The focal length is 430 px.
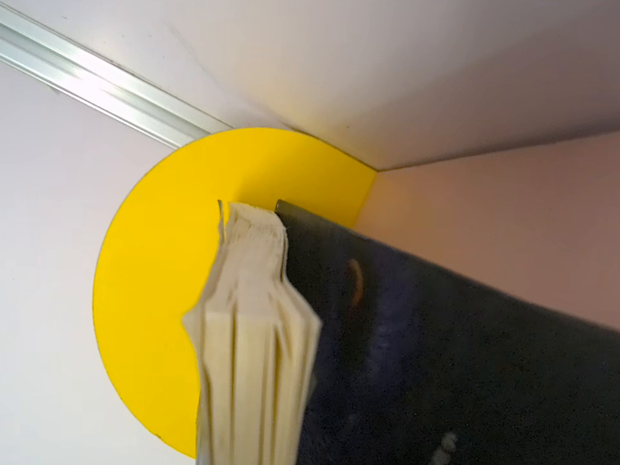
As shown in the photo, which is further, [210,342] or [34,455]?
[34,455]

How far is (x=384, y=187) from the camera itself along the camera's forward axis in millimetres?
269

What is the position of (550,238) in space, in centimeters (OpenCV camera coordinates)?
(7.2, 0.3, 14.9)

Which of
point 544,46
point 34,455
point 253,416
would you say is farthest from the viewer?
point 34,455

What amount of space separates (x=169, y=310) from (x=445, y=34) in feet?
0.634

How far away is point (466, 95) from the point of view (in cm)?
16.3

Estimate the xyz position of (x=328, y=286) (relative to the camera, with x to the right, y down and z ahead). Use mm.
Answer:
(5, 19, 163)

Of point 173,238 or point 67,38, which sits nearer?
point 173,238

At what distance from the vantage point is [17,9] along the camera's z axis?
27.1 cm

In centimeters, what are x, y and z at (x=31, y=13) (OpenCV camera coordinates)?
(-17.8, -13.0, 26.4)

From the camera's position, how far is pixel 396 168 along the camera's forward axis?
26.5 centimetres

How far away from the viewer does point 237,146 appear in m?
0.259

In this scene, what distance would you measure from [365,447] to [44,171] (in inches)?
12.57

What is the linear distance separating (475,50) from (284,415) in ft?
0.364

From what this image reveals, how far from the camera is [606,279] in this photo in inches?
4.97

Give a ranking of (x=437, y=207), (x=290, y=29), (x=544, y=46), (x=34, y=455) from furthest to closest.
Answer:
1. (x=34, y=455)
2. (x=437, y=207)
3. (x=290, y=29)
4. (x=544, y=46)

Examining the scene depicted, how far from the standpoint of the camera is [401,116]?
0.197m

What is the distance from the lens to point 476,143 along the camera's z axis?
0.636 feet

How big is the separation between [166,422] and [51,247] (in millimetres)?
171

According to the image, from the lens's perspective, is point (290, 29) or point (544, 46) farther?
point (290, 29)

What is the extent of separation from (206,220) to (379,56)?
5.36 inches

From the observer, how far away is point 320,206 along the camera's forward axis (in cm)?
27.4

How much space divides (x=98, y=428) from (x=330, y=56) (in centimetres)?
33.2
